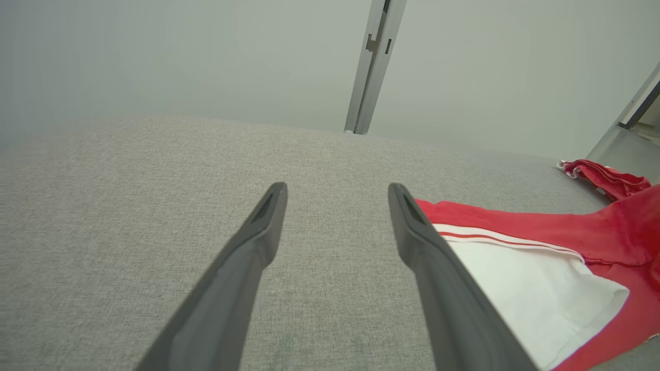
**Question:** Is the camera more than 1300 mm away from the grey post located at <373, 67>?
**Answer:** No

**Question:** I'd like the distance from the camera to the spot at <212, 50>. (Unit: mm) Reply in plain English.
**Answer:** The depth of the spot at <212, 50> is 583 mm.

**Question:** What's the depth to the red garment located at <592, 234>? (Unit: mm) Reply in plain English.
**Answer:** From where the picture was taken, the red garment located at <592, 234> is about 294 mm away.

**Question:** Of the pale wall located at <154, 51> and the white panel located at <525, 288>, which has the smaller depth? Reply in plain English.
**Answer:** Between the pale wall located at <154, 51> and the white panel located at <525, 288>, the one closer to the camera is the white panel.

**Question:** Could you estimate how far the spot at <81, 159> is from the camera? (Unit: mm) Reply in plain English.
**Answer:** The camera is separated from the spot at <81, 159> by 267 mm.

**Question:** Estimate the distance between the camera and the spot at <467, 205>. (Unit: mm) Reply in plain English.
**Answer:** From the viewpoint of this photo, the spot at <467, 205> is 296 mm away.

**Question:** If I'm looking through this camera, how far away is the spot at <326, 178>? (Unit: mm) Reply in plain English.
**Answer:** The camera is separated from the spot at <326, 178> by 306 mm.

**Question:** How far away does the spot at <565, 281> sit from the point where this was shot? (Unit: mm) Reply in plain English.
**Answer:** The spot at <565, 281> lies at roughly 225 mm from the camera.

